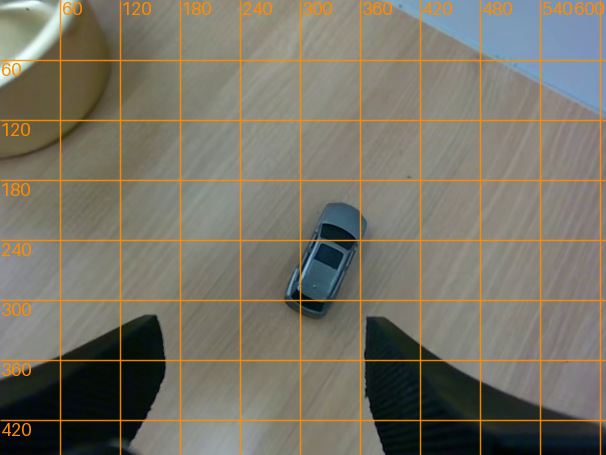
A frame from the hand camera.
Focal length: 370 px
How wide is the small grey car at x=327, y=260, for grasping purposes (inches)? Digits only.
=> 0.9
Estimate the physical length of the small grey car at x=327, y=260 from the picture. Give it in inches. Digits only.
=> 2.6
